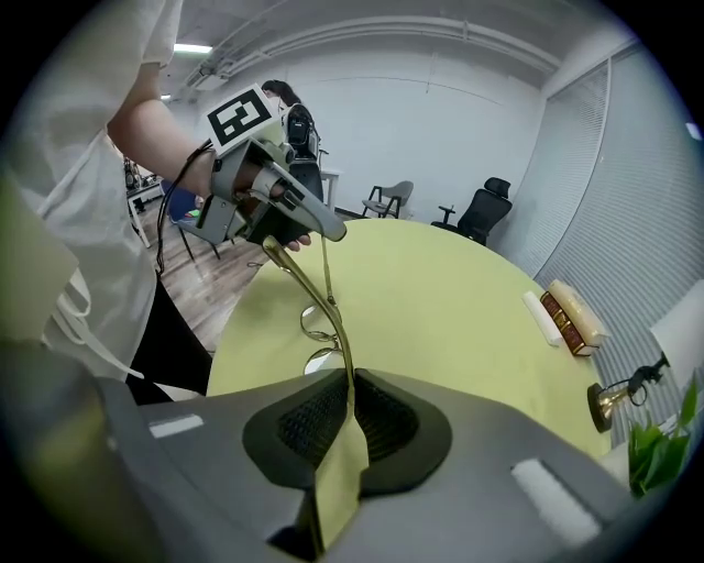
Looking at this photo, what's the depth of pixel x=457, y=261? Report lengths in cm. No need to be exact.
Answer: That's 43 cm.
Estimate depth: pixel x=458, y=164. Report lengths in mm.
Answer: 1546 mm from the camera.
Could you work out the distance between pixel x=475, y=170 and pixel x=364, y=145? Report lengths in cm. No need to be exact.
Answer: I'd say 152 cm.
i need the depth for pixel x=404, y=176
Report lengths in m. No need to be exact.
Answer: Maybe 1.97 m.
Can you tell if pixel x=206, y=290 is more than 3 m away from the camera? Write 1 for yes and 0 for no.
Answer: 0
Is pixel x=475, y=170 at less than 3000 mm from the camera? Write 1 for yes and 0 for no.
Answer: 1
